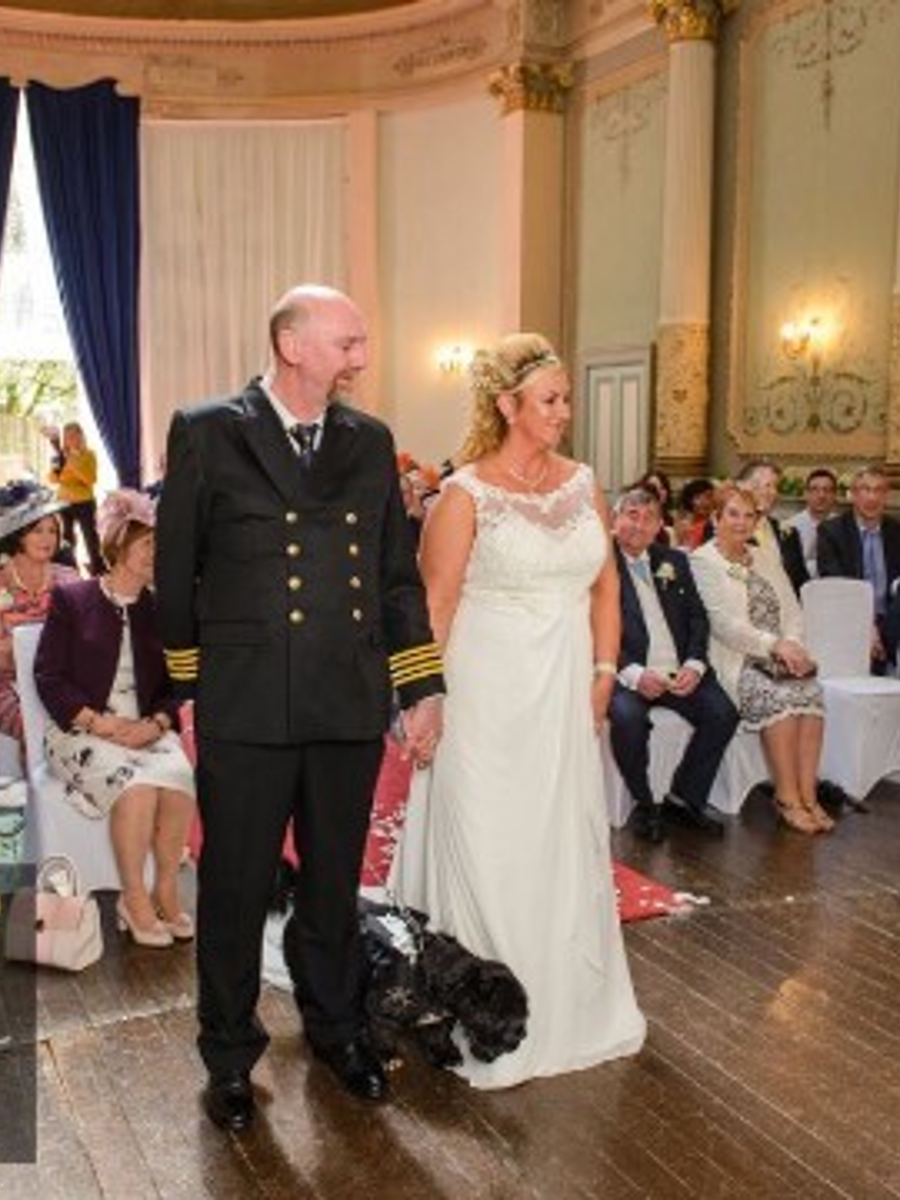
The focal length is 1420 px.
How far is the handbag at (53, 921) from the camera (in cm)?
410.2
